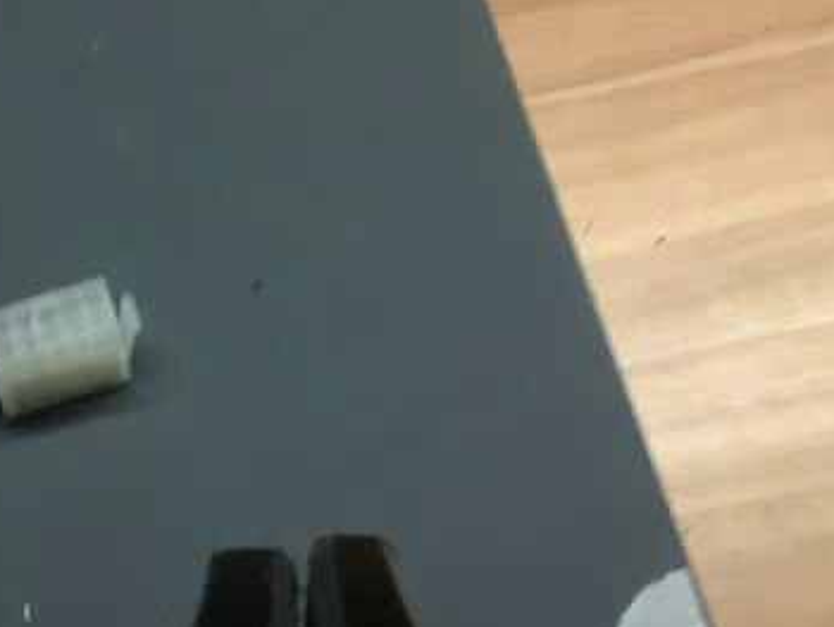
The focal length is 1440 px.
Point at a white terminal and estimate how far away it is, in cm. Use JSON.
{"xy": [58, 344], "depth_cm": 24.9}
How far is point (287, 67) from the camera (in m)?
0.294
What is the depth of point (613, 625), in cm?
25.0
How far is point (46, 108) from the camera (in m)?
0.288
